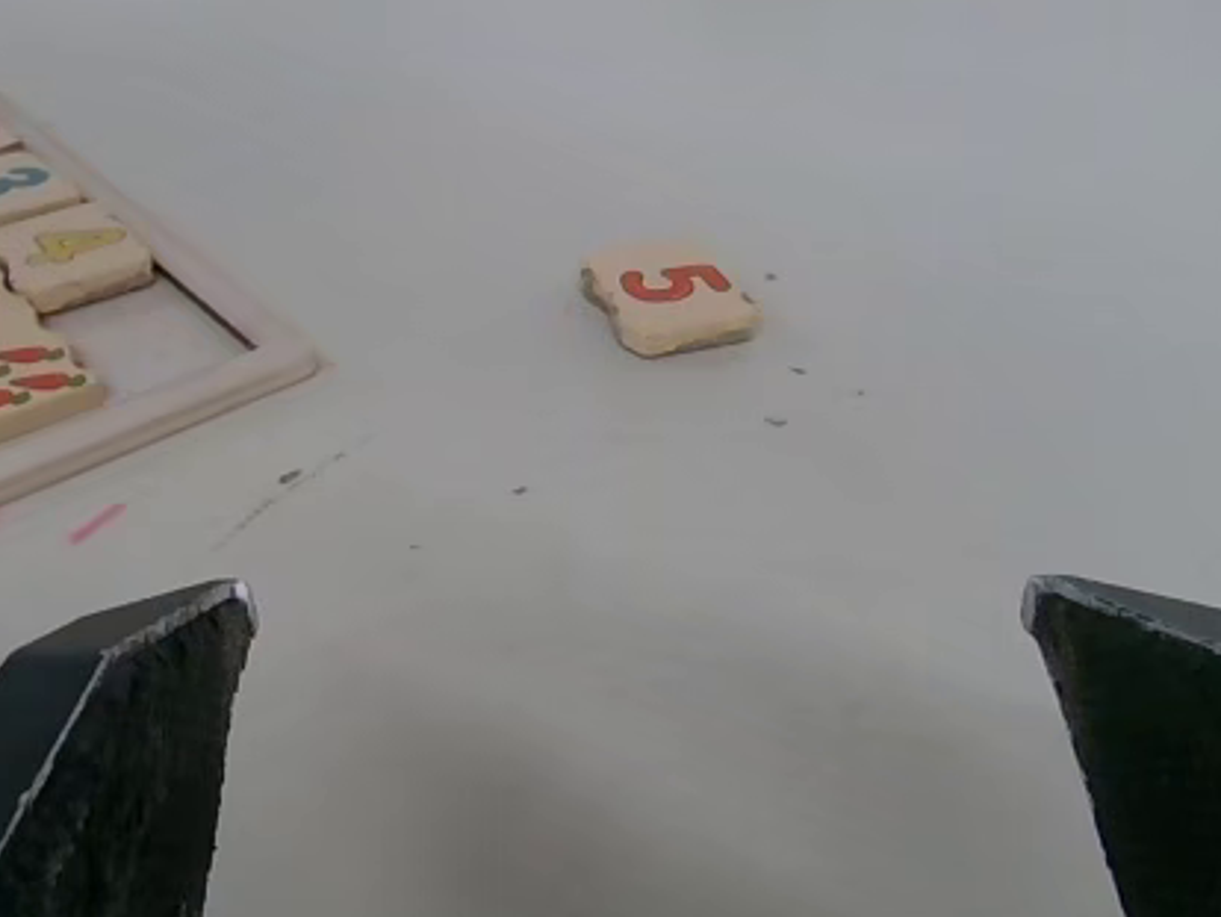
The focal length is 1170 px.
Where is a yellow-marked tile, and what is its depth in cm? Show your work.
Location: (66, 257)
Edges: (9, 274), (137, 239)
Size in pixels = √((137 − 9)² + (274 − 239)²) = 133 px
Actual size ≈ 2.7 cm
Depth = focal length × actual size ÷ size in pixels = 1170 × 2.7 ÷ 133 = 23.8 cm
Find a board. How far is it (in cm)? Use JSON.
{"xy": [137, 367], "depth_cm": 21.7}
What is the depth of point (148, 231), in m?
0.256
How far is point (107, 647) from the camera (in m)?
0.076
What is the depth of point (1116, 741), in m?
0.088
